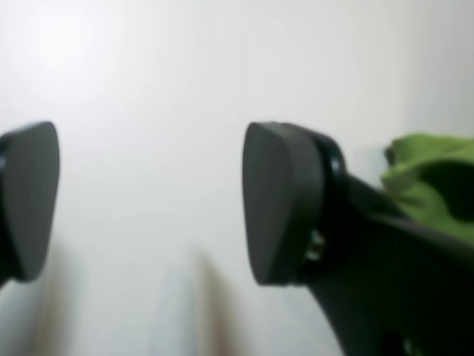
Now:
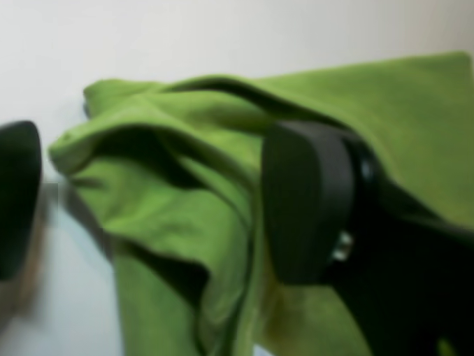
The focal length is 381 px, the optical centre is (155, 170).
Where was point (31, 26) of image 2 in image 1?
[349, 85]
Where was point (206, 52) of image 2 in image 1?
[464, 103]
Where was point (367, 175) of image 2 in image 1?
on the gripper
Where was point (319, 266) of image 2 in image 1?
on the gripper
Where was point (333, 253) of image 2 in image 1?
on the gripper
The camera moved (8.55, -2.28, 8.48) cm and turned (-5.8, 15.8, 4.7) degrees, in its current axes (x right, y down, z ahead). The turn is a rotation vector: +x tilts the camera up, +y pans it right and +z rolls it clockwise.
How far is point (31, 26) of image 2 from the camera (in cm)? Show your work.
Same point in image 1: (349, 85)
Lens distortion: small
Corrected for the turn = (349, 85) rotated by (5.8, -15.8, -4.7) degrees = (225, 42)
Parallax in x = 225 - 31 = 194 px
Pixels from centre = 225 - 155 = 70 px
Depth = (focal length · move right - pixels from centre · move ahead) / parallax = (381 · 8.55 - 70 · 8.48) / 194 = (3257.55 - 593.6) / 194 = 2663.95 / 194 = 13.7 cm
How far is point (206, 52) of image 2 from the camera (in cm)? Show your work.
Same point in image 1: (464, 103)
Lens distortion: small
Corrected for the turn = (464, 103) rotated by (5.8, -15.8, -4.7) degrees = (317, 58)
Parallax in x = 317 - 206 = 111 px
Pixels from centre = 317 - 155 = 162 px
Depth = (focal length · move right - pixels from centre · move ahead) / parallax = (381 · 8.55 - 162 · 8.48) / 111 = (3257.55 - 1373.76) / 111 = 1883.79 / 111 = 17.0 cm
